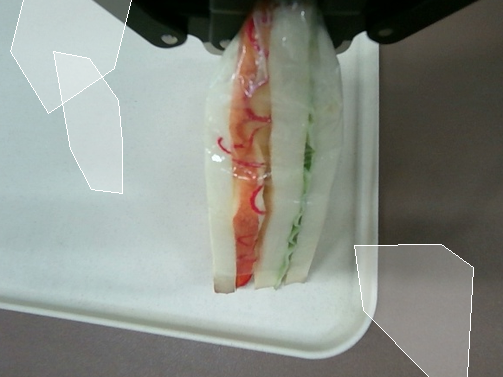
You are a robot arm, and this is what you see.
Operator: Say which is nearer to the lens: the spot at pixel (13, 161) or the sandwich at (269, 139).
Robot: It's the sandwich at (269, 139).
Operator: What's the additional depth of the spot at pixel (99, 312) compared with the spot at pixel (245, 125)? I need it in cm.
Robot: About 8.9 cm.
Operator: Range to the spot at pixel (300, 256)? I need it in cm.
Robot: 15.7 cm or so.
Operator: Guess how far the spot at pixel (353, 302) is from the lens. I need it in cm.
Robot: The camera is 18.4 cm from the spot at pixel (353, 302).
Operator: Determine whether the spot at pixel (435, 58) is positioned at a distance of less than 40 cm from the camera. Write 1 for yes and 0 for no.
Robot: 1
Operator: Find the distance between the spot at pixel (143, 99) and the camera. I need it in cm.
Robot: I'd estimate 23.7 cm.
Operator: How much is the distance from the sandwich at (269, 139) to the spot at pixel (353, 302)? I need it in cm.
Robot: They're about 11.7 cm apart.
